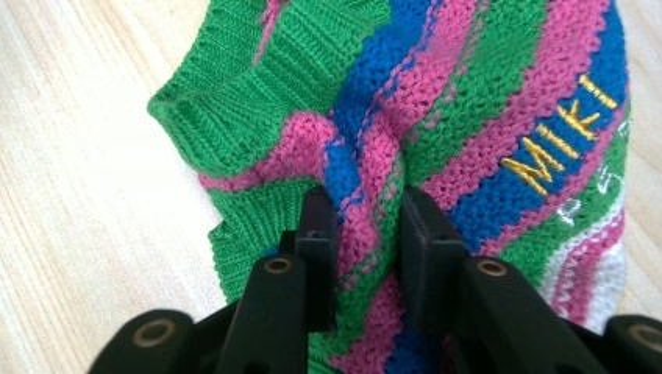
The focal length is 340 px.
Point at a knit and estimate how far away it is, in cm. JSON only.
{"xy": [470, 117], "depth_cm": 8.1}
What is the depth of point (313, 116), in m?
0.090
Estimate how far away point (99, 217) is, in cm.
12.0
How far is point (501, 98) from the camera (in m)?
0.079
